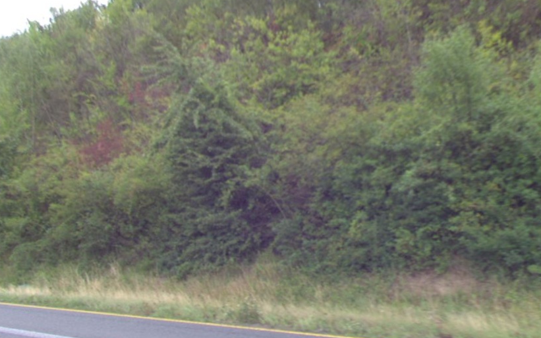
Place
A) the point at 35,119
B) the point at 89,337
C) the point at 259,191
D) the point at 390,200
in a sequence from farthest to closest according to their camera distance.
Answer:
the point at 35,119 > the point at 259,191 > the point at 390,200 > the point at 89,337

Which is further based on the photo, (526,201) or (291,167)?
(291,167)

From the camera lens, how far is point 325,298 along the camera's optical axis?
45.8 feet

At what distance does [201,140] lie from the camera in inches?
694

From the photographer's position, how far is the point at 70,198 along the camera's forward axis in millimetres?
21694

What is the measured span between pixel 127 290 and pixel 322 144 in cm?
669

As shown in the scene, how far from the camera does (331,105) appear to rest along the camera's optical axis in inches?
705

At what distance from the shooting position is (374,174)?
14.4 m

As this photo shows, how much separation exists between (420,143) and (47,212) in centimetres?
1579

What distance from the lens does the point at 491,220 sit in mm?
12607

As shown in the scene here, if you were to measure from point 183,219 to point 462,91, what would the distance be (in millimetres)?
8451

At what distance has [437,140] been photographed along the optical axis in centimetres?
1274

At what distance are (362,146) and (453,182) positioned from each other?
2.43m

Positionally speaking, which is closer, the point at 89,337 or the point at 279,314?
the point at 89,337

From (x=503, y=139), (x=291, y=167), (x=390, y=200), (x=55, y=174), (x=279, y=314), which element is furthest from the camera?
(x=55, y=174)

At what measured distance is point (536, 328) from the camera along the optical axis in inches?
372

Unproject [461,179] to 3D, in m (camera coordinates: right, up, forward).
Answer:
(3.80, -0.20, 13.03)

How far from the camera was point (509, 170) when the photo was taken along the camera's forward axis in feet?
44.8

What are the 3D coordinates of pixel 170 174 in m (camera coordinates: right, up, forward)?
(-2.73, -0.15, 18.20)

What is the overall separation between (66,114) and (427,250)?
25266 millimetres

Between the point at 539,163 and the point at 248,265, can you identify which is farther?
the point at 248,265

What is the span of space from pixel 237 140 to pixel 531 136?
794 centimetres

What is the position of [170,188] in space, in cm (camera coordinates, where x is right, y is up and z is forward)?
(-267, -51, 1778)
